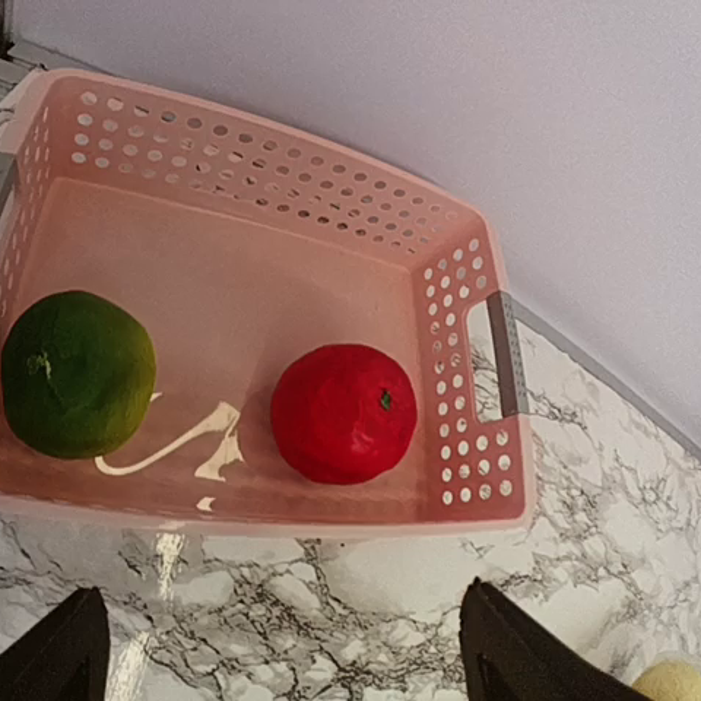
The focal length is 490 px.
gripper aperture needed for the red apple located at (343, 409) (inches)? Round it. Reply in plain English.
Width-wise, the red apple located at (343, 409) comes in at 3 inches.
